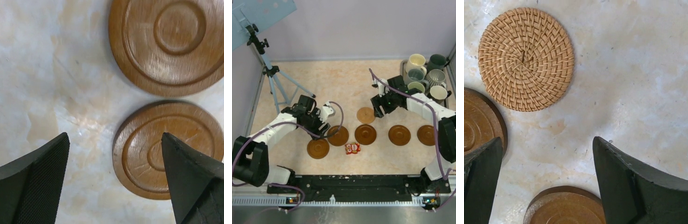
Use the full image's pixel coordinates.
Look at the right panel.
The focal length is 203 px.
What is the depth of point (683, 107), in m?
0.190
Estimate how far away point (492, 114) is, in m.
0.212
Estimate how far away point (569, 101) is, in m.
0.206
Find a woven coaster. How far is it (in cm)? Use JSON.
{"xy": [525, 58], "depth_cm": 19.5}
